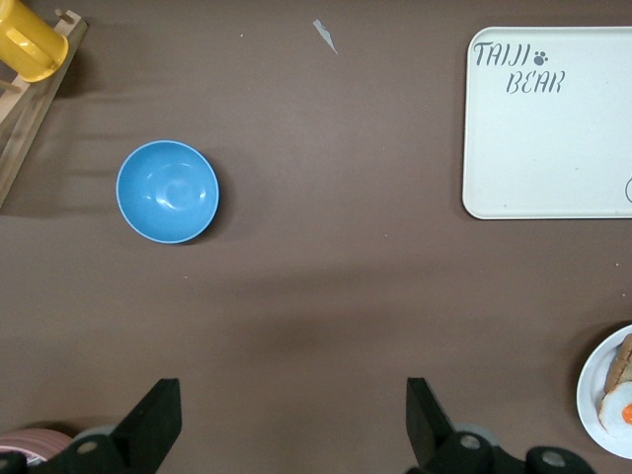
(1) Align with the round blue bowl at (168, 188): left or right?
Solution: Left
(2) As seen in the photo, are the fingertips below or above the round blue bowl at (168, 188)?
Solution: Below
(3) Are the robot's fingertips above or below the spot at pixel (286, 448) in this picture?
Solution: Above
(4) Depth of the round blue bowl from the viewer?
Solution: About 21.0in
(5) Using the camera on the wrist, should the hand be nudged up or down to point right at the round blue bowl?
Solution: Up
